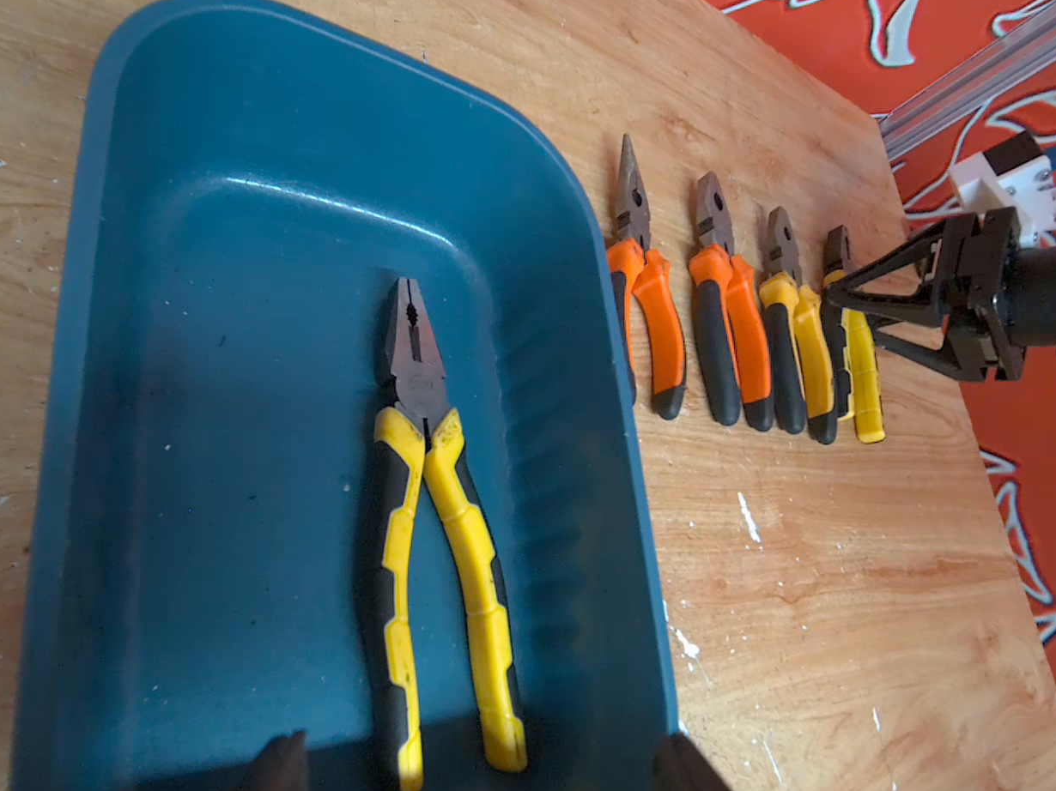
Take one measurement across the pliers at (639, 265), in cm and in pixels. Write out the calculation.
Real span ≈ 15.2 cm
Edges: (621, 152), (665, 418)
Apparent span = √((665 - 621)² + (418 - 152)²) = 270 px
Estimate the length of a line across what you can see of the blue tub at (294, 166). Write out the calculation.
Real span ≈ 16.7 cm
Edges: (41, 472), (648, 522)
Apparent span = √((648 - 41)² + (522 - 472)²) = 609 px
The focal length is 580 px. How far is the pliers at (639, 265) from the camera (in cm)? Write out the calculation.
Distance from the camera = focal length · real span / apparent span = 580 · 15.2 / 270 = 32.7 cm
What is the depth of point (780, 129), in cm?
50.1
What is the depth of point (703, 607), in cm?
29.0
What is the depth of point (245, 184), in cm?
21.5
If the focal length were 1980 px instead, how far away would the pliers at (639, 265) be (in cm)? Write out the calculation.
Distance from the camera = focal length · real span / apparent span = 1980 · 15.2 / 270 = 111.5 cm
